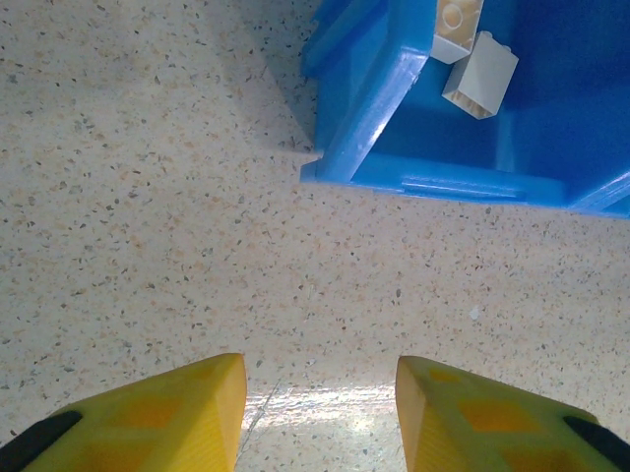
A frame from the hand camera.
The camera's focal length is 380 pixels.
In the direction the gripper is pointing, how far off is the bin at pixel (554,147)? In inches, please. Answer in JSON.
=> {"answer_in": 5.6}
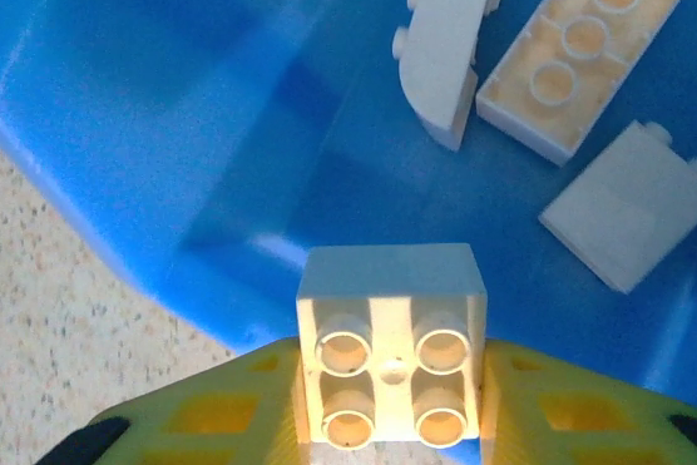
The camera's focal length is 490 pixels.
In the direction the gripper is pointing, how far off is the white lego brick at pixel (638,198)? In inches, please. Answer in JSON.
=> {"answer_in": 2.0}
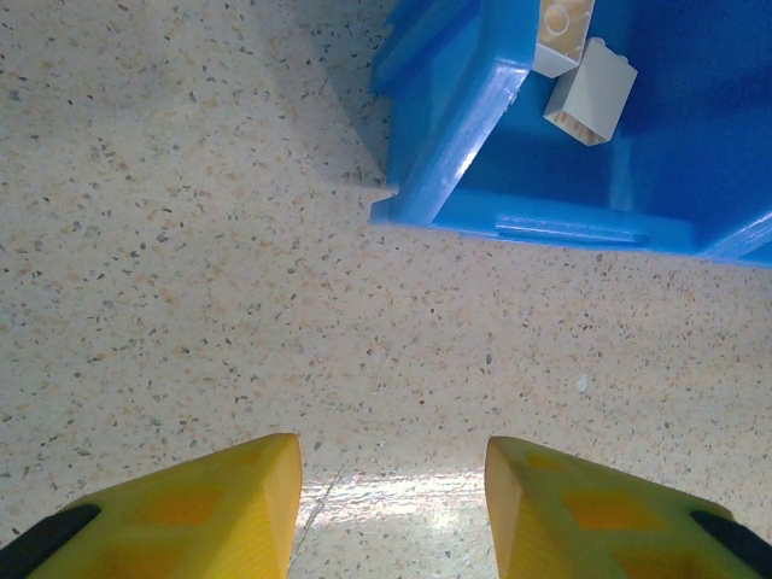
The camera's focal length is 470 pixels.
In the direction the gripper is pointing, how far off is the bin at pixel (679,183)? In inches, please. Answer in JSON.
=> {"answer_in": 5.6}
